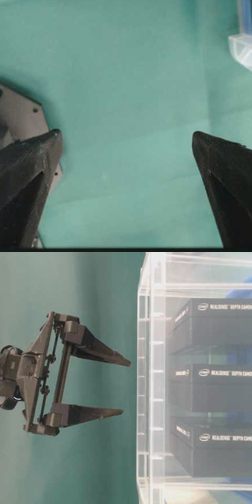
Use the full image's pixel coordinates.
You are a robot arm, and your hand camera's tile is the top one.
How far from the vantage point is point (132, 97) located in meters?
0.416

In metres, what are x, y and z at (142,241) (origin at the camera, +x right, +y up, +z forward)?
(0.023, -0.160, 0.505)

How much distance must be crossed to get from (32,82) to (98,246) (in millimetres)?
245

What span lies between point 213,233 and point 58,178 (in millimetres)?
237

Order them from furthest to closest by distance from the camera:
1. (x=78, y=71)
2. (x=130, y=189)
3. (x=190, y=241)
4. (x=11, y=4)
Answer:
(x=190, y=241) > (x=130, y=189) > (x=78, y=71) > (x=11, y=4)

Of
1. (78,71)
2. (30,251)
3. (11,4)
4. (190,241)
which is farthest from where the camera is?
(190,241)

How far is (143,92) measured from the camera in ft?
1.362

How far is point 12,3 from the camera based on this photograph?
1.182 ft

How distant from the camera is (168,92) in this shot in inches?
16.50

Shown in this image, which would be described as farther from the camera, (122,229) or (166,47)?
(122,229)

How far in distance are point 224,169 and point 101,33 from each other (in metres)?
0.288

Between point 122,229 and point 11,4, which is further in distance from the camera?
point 122,229

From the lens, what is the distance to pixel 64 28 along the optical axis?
1.235 feet

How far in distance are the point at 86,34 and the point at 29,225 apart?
0.284 m

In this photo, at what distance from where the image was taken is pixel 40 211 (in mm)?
142

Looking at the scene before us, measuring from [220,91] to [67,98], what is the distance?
0.581 feet

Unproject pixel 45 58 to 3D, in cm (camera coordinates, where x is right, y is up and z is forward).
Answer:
(-8.5, 7.2, 38.6)

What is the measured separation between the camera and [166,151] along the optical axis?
45.1cm

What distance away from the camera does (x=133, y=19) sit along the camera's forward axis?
0.381m

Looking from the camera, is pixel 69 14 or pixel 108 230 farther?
pixel 108 230

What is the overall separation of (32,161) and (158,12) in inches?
11.49

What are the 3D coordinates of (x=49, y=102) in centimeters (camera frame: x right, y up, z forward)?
(-8.5, 2.6, 40.7)

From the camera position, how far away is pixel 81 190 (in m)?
0.460
